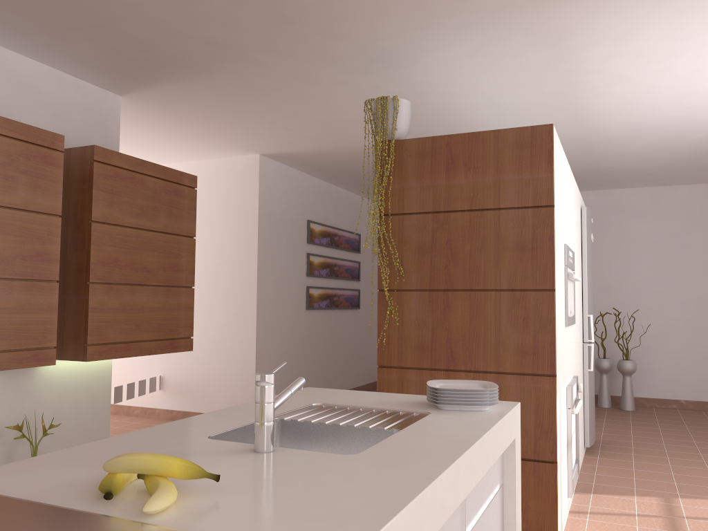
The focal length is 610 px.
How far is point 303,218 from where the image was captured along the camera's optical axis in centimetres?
642

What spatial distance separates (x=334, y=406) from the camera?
1986 millimetres

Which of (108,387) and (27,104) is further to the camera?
(108,387)

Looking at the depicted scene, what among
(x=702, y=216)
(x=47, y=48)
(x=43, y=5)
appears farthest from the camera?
(x=702, y=216)

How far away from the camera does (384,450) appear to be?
138cm

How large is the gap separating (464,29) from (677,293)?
5.11 meters

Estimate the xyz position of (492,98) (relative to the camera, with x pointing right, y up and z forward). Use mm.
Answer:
(921, 1109, 4072)

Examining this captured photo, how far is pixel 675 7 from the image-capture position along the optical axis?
282cm

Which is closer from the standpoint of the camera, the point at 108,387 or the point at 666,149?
the point at 108,387

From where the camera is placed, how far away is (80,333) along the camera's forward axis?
3.37 m

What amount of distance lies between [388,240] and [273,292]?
2785 millimetres

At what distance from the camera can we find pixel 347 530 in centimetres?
89

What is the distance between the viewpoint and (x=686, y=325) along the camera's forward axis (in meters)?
6.81

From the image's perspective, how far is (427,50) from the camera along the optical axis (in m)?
3.32

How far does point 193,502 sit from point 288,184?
528 centimetres

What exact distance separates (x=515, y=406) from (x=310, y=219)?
4.76 m

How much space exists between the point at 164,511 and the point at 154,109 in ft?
12.8

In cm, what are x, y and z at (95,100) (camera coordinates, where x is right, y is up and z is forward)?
(-164, 105, 390)

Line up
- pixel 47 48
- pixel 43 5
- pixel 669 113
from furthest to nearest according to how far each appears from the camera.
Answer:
pixel 669 113, pixel 47 48, pixel 43 5

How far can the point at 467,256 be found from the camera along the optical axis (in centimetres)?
307

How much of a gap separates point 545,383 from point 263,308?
3290mm

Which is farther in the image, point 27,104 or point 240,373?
point 240,373

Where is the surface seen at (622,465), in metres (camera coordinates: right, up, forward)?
(1.90, -1.42, 4.34)
